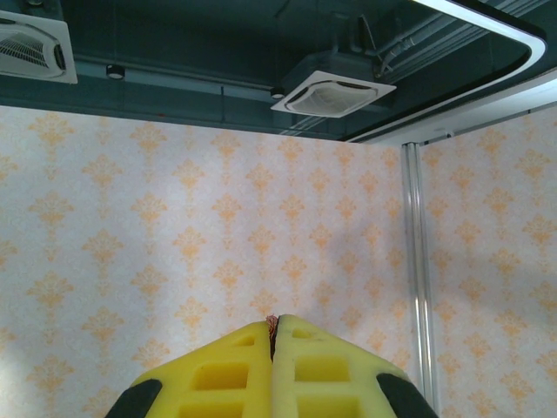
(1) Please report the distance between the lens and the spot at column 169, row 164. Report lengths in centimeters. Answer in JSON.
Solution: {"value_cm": 61}
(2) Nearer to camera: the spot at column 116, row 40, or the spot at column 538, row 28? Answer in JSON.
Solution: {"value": "spot at column 538, row 28"}
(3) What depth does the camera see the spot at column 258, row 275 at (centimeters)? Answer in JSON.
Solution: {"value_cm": 67}
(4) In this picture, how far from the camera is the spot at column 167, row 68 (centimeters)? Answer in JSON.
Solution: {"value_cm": 315}
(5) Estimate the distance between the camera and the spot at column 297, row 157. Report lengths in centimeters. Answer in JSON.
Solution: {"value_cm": 73}
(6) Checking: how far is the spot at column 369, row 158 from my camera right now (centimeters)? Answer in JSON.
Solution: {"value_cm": 82}
